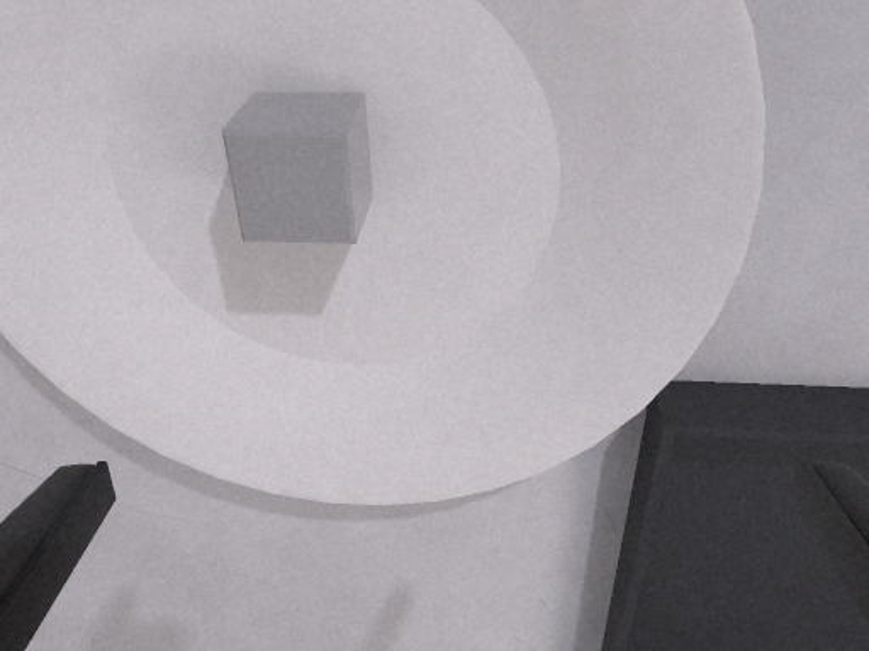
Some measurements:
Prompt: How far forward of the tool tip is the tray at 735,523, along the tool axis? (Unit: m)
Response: 0.143 m

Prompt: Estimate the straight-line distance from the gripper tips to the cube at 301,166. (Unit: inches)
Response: 4.2 in

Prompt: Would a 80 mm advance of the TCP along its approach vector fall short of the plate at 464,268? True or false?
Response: True

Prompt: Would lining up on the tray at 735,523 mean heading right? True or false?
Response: True

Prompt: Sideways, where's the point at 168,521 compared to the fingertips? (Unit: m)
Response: 0.121 m to the left

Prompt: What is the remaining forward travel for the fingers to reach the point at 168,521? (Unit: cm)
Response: 16.7 cm

